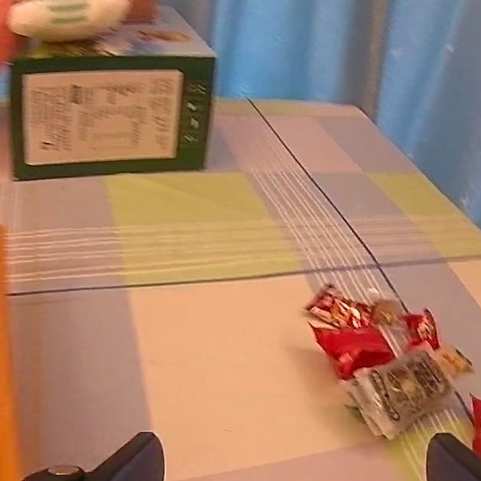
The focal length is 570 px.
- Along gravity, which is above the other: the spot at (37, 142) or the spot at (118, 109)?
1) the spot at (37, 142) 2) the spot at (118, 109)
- 2)
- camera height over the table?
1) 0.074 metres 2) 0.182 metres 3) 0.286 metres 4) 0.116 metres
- 3)
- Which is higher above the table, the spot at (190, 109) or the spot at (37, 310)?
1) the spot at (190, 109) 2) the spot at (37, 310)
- 1)
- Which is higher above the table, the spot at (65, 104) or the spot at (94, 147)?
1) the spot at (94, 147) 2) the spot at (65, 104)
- 2)
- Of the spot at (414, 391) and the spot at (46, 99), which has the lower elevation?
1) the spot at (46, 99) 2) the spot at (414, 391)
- 2)
